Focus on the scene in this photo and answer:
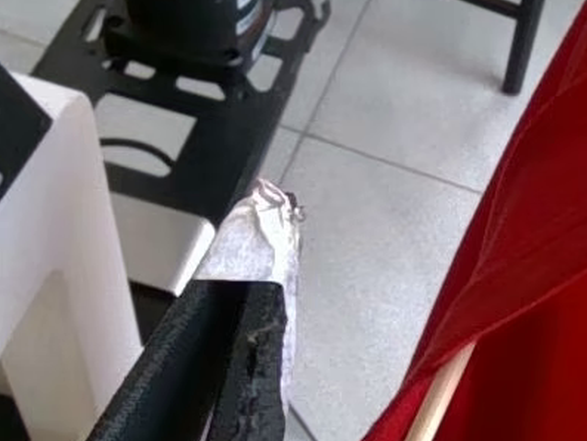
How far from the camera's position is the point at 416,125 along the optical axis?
4.324ft

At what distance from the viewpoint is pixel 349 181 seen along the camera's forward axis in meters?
1.250

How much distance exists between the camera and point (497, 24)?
1455mm

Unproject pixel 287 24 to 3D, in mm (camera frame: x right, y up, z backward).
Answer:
(-1, 136, -682)

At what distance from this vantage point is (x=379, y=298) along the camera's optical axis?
3.750 ft

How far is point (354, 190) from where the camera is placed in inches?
48.86

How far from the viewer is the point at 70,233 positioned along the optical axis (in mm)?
346

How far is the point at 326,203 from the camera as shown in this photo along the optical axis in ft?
4.028

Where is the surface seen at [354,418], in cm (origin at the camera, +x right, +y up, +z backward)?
(7.0, -21.6, -104.4)

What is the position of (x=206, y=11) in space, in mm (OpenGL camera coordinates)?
(-50, 129, -612)

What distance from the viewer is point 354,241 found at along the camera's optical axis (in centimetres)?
119.1

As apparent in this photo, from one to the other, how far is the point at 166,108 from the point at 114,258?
0.257 metres

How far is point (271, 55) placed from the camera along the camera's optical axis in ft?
2.201

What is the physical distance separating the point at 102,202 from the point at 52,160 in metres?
0.054
